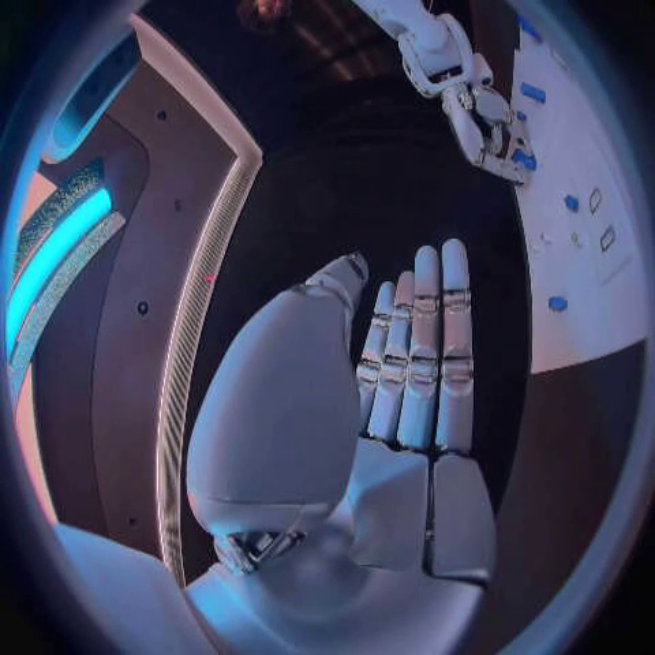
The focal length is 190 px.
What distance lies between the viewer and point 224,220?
112.0 cm

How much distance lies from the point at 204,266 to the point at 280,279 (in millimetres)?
669

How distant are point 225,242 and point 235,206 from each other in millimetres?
241

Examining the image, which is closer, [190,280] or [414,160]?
[414,160]

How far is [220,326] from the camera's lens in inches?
37.07

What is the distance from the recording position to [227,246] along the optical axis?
1128mm

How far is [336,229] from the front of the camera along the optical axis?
76.6 centimetres

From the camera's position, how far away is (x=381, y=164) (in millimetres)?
754

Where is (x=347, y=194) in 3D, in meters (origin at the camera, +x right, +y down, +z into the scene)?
(0.075, -0.501, 0.791)

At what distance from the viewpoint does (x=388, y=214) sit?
0.679 metres

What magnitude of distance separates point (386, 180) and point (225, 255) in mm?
1032

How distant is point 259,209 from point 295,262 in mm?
535

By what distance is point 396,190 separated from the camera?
68.8 cm

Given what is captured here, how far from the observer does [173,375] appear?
0.916m

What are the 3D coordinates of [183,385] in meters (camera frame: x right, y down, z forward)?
(-0.934, 0.291, 0.945)

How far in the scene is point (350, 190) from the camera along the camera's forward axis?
0.791 metres

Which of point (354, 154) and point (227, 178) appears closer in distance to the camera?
point (354, 154)

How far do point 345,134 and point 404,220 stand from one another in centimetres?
71.2

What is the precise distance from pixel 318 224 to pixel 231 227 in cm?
75.2

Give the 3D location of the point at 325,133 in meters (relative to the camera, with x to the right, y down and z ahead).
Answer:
(-0.040, -1.063, 1.009)
